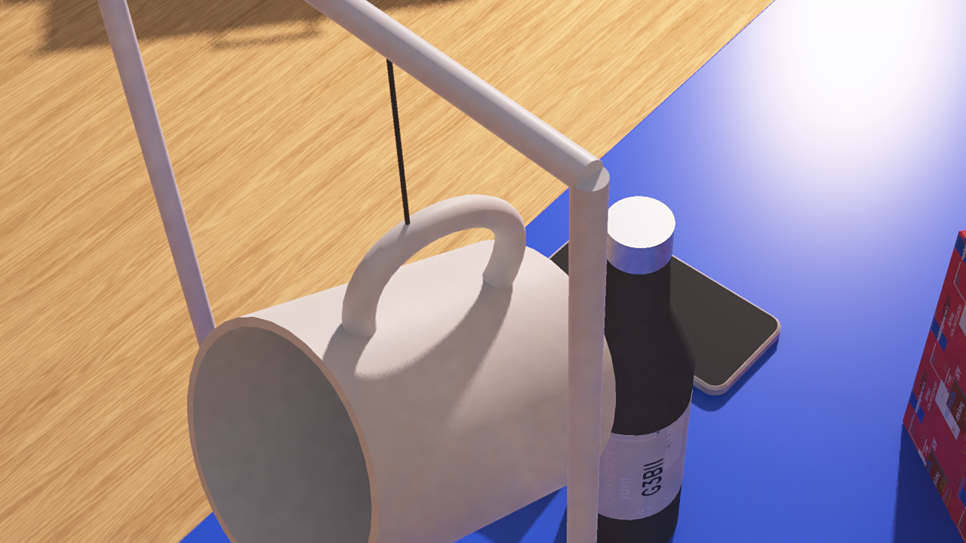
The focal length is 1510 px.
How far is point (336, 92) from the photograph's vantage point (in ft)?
7.69

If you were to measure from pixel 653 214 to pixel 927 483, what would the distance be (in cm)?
28.1

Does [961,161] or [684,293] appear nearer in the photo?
[684,293]

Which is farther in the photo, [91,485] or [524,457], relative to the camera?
[91,485]

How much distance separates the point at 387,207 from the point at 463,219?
174.9cm

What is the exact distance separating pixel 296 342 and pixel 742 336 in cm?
50.0

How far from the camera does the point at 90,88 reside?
7.783ft

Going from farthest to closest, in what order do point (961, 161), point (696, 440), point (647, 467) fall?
point (961, 161), point (696, 440), point (647, 467)

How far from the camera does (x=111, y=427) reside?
194.0 centimetres

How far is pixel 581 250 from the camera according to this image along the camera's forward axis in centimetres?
35.3

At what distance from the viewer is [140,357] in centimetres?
201.3

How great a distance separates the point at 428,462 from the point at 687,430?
0.33 meters

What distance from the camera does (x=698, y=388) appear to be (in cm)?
86.7

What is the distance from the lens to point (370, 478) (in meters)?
0.42

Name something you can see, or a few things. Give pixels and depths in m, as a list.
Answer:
- bottle (644, 378): 0.686 m

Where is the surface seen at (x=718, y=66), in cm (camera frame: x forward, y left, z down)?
(105.0, -16.4, -14.3)

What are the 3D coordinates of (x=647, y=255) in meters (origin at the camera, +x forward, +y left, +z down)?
(0.637, -0.069, -0.007)

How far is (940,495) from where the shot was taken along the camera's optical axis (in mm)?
814
